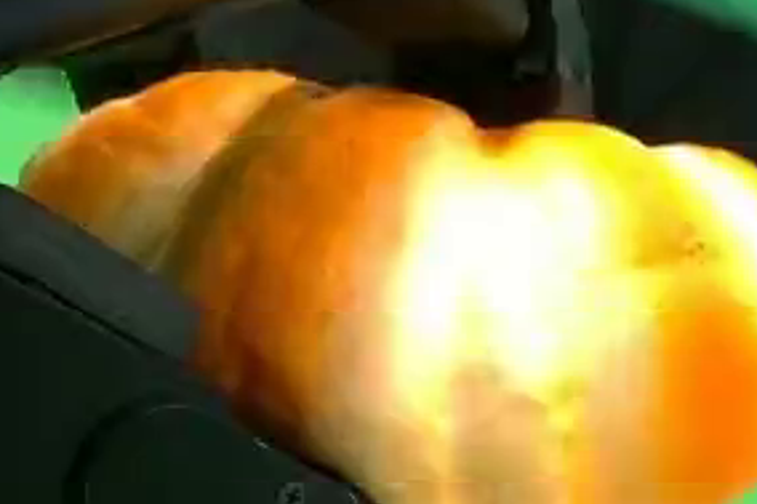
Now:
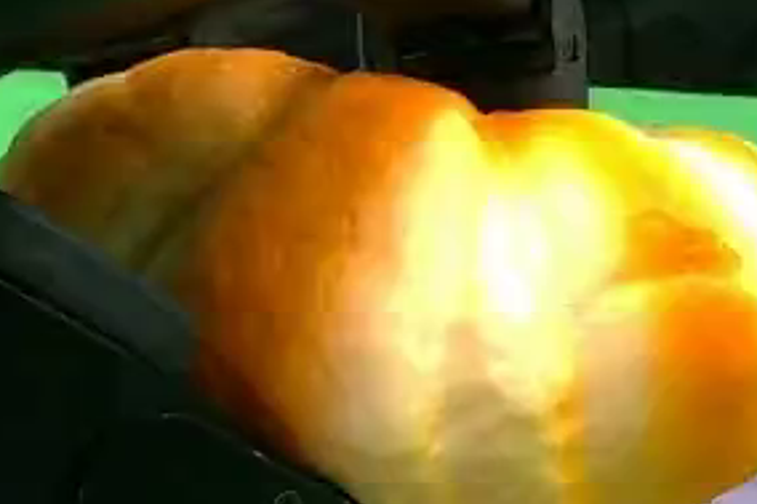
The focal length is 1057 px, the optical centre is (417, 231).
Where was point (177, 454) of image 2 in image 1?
on the gripper
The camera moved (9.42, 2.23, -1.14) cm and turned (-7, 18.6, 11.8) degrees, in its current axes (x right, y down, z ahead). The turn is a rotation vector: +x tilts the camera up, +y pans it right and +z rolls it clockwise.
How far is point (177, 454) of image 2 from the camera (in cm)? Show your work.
Match in image 1: it moves with the camera, so can't triangulate
Estimated depth ~ 8.7 cm
